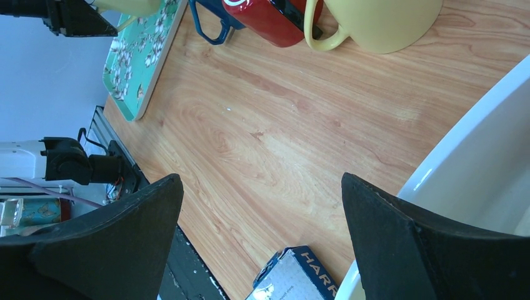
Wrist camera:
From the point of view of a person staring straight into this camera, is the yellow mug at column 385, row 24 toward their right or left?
left

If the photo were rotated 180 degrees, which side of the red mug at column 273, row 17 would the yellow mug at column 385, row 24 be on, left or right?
left

